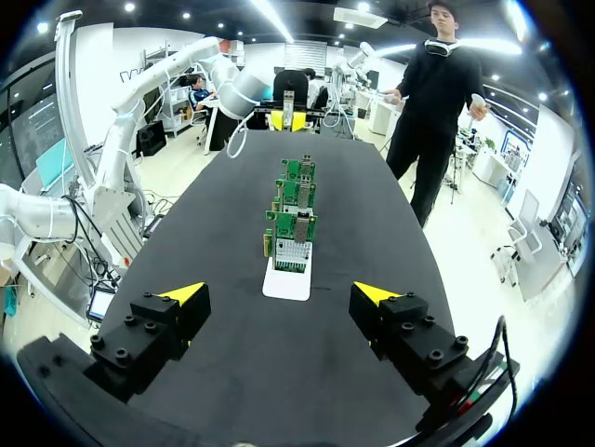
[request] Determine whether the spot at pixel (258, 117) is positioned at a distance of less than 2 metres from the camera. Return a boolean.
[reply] false
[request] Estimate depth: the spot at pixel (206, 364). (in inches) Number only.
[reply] 8.4
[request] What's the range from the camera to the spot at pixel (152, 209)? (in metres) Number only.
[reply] 1.621
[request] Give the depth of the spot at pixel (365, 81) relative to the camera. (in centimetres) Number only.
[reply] 189.2
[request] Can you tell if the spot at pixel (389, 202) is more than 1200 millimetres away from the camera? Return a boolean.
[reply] false
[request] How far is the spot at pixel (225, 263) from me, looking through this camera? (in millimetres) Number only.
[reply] 356
